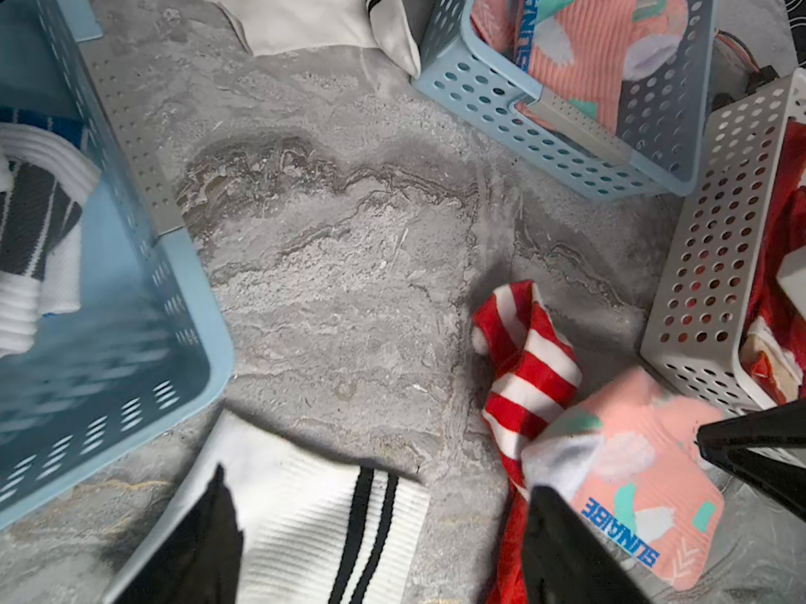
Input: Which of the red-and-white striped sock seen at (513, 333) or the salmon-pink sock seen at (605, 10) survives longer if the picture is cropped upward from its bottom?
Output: the salmon-pink sock
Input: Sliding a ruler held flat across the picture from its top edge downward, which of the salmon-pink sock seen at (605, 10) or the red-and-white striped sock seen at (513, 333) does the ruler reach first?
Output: the salmon-pink sock
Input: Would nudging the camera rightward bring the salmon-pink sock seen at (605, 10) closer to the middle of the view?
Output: yes
